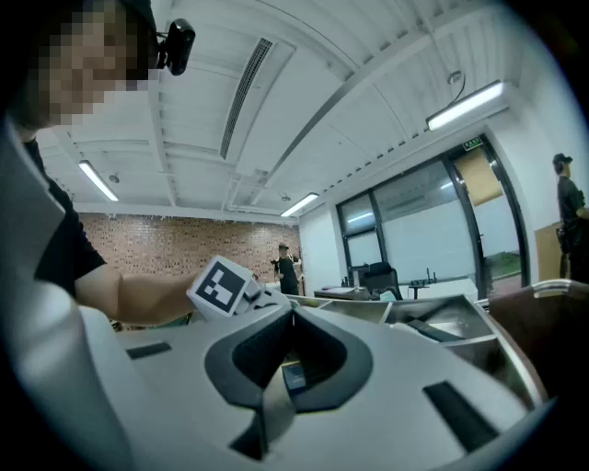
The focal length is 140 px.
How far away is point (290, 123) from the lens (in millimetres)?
1268

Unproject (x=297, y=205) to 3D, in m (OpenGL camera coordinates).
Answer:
(0.070, 0.617, -2.971)

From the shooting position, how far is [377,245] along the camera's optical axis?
9.125ft

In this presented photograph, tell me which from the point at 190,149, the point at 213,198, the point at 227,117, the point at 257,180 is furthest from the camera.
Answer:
the point at 213,198

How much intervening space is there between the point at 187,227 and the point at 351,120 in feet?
13.988

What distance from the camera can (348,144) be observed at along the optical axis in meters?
2.057

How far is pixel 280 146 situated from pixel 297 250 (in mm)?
3426

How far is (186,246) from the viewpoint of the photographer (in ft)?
10.009

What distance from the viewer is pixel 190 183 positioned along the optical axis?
2454mm

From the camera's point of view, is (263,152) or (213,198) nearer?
(263,152)

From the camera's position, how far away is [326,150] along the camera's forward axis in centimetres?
216.4

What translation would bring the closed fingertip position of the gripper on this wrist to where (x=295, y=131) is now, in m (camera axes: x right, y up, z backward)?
(0.023, 1.224, -1.262)

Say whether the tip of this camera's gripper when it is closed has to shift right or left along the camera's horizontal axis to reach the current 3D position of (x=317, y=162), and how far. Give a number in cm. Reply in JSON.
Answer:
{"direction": "right", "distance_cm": 45.4}

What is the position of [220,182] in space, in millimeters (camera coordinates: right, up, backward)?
(-1588, 1104, -2677)

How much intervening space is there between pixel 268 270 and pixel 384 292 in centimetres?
314.1

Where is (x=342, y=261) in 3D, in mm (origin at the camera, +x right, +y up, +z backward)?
(1172, -674, -3233)

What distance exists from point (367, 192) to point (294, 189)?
5.771ft

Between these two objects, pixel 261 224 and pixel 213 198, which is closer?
pixel 213 198

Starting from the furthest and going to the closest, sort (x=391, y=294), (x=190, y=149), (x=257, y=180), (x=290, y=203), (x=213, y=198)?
(x=290, y=203) > (x=213, y=198) > (x=257, y=180) > (x=190, y=149) > (x=391, y=294)

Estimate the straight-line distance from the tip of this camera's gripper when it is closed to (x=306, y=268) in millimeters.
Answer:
4041

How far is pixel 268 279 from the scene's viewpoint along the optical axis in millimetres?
3895

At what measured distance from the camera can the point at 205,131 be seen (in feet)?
4.884

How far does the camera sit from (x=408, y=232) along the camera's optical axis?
2.298 metres

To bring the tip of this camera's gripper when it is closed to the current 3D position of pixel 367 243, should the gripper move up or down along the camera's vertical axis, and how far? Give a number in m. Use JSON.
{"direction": "down", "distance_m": 0.163}

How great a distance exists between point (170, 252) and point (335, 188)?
176.17 inches

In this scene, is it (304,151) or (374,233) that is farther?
(374,233)

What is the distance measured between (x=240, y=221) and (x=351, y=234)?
10.184ft
